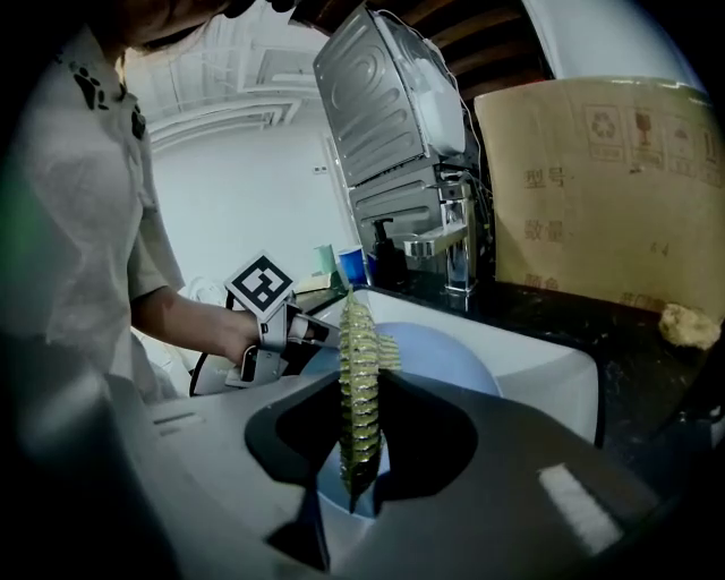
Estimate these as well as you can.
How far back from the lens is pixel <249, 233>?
roughly 5.6 feet
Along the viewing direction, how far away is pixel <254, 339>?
roughly 0.6 feet
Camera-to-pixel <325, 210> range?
roughly 7.4 feet
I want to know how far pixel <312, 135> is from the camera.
roughly 6.2 feet
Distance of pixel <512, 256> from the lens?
roughly 0.8 feet
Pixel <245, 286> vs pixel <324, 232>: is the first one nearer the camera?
yes
